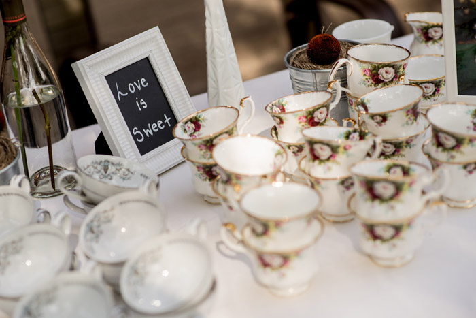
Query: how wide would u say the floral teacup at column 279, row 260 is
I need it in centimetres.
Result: 8.8
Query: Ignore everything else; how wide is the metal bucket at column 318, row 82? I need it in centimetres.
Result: 10.1
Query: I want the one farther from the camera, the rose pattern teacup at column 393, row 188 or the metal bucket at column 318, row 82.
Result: metal bucket
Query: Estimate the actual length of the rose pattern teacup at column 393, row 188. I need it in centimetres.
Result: 9.6
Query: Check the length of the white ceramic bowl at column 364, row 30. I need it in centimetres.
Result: 9.5
